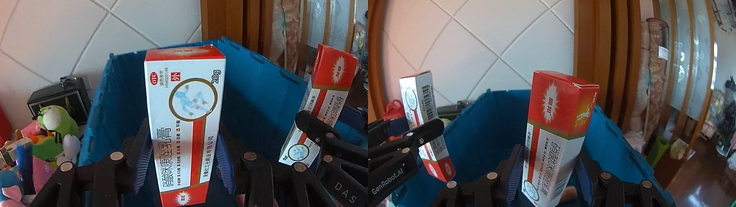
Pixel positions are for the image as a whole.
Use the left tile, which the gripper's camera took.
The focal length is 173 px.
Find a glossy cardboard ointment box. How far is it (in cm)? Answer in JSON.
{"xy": [185, 122], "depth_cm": 9.7}
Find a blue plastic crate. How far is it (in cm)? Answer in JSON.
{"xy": [255, 80], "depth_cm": 41.7}
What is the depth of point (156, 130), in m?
0.097
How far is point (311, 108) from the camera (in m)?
0.121
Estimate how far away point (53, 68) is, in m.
0.599
